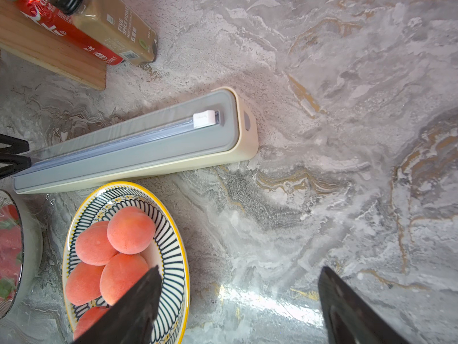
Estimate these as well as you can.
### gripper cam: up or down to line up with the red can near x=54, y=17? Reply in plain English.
In the wrist camera frame, the gripper points at the red can near x=54, y=17 by going up.

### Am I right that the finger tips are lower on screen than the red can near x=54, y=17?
Yes.

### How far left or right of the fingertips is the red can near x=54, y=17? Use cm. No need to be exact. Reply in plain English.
Seen from the wrist camera, the red can near x=54, y=17 is offset from the fingertips by 20 centimetres to the left.

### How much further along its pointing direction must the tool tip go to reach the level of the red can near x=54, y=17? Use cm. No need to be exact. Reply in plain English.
The fingertips would draw level with the red can near x=54, y=17 after a forward move of 20 centimetres.

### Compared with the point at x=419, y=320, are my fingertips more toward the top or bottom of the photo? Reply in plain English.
The fingertips are nearer the top of the photo than the point at x=419, y=320.

